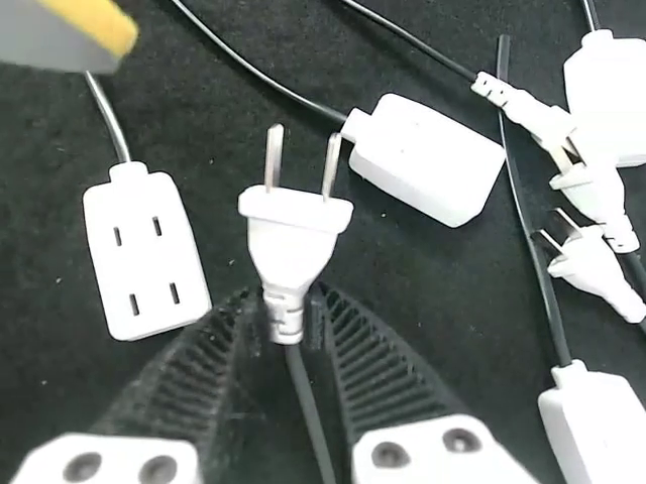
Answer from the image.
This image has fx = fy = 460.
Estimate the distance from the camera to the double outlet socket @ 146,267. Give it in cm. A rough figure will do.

Approximately 14 centimeters.

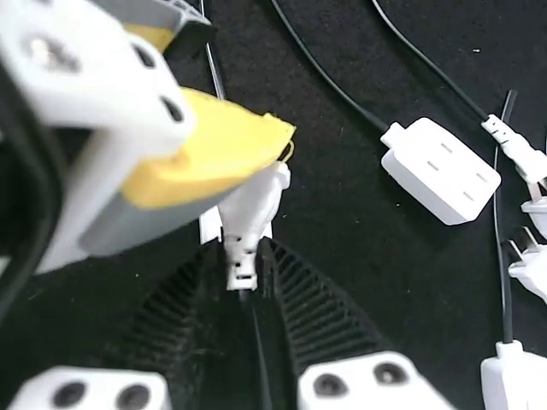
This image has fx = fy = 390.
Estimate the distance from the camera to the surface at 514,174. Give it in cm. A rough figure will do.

Approximately 21 centimeters.

